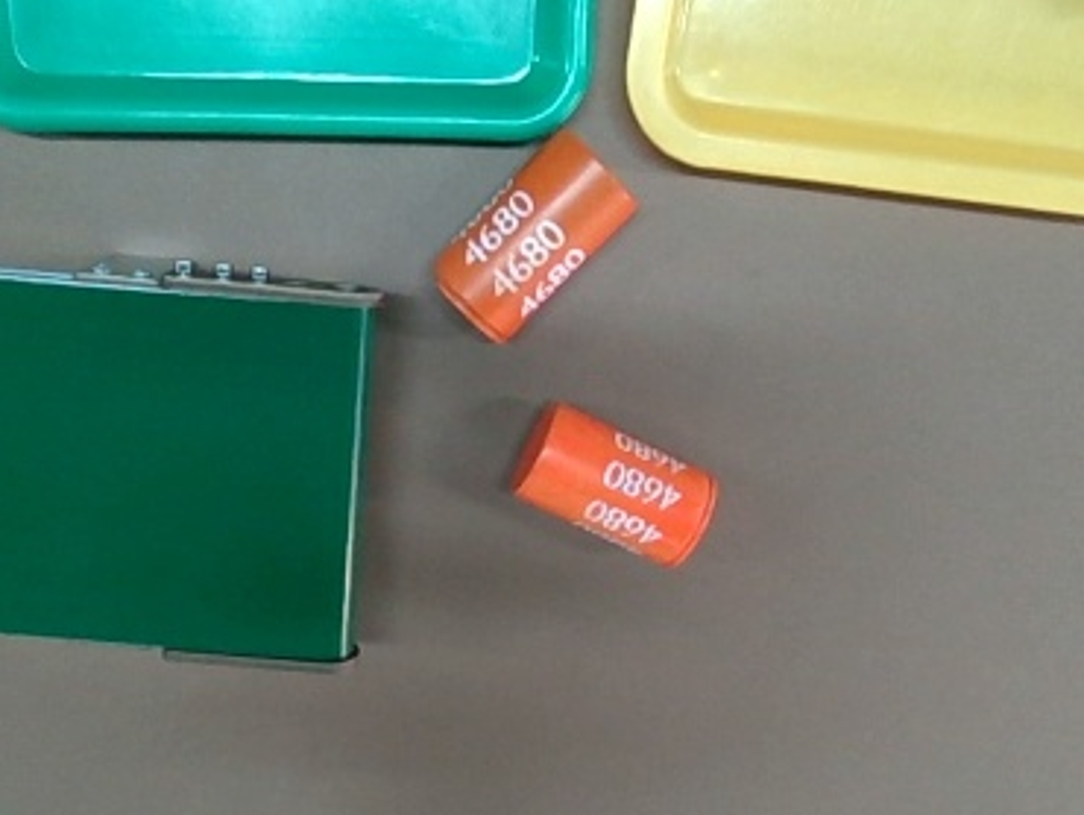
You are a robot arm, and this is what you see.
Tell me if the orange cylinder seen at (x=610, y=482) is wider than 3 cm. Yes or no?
yes
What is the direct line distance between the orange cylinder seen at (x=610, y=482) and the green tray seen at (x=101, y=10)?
28.3 cm
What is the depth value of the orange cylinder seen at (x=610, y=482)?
49.0 cm
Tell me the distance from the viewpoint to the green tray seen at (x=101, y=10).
45.2 cm
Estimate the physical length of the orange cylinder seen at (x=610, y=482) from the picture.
8.6 cm
